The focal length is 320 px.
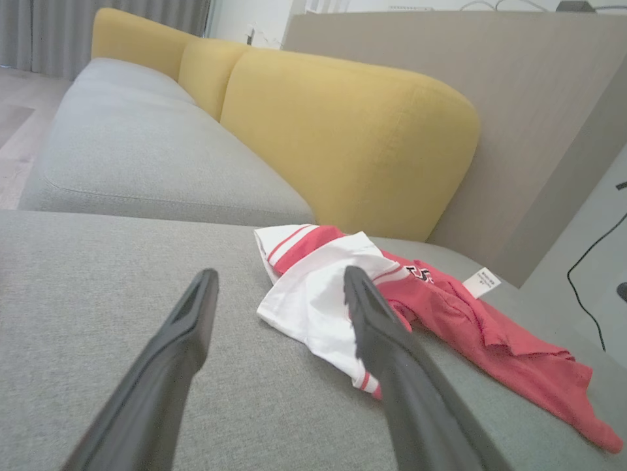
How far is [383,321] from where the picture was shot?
0.08 meters

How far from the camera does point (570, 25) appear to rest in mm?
688

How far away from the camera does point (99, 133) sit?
620 mm

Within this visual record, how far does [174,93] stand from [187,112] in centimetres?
58.6

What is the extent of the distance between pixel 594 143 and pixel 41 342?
97.5 cm

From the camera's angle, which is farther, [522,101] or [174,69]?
[174,69]

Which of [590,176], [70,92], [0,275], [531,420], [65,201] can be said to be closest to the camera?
[0,275]

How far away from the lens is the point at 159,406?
2.31 inches

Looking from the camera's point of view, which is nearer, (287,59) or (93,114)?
(93,114)

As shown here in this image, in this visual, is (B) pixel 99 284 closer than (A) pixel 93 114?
Yes

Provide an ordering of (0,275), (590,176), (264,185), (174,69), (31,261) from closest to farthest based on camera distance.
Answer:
(0,275) < (31,261) < (264,185) < (590,176) < (174,69)

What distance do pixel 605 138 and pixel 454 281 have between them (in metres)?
0.64

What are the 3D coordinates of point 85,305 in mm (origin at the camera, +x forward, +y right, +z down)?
(215, -168, 52)

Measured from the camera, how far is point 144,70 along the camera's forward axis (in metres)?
2.02

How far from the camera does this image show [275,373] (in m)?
0.23

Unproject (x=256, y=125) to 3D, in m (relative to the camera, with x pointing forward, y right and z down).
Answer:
(1.149, -0.206, -0.393)

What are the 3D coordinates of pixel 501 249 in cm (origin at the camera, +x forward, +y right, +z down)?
(77.1, 42.9, 3.3)

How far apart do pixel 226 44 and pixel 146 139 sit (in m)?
1.32

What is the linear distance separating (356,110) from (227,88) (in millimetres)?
958

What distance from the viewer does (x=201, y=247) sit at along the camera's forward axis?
1.131ft

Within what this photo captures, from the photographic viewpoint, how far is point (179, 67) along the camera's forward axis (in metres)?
2.35

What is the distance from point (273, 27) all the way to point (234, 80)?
26.13 inches

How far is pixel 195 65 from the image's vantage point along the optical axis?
1931 mm
